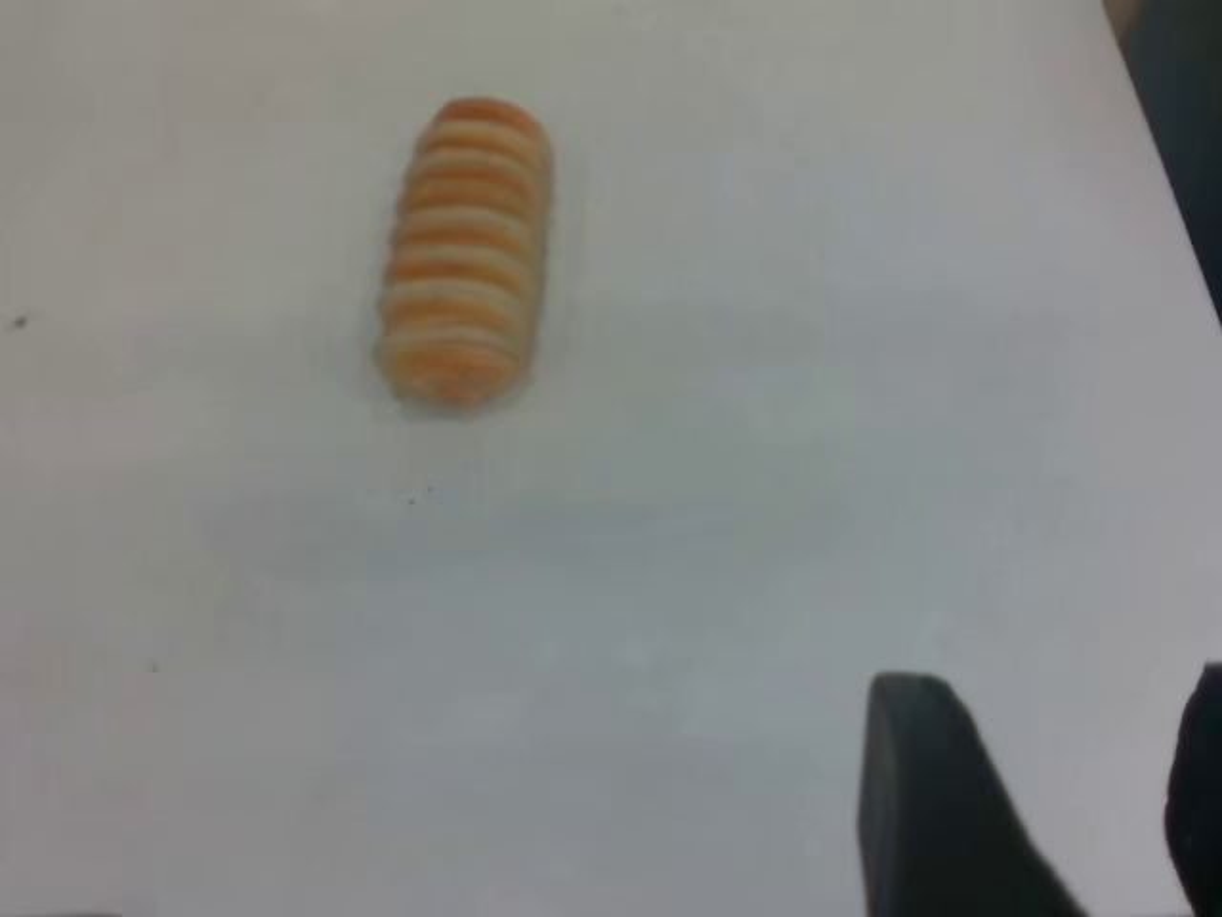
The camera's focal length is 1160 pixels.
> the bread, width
approx. 2.5 inches
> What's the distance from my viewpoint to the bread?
approx. 18.5 inches
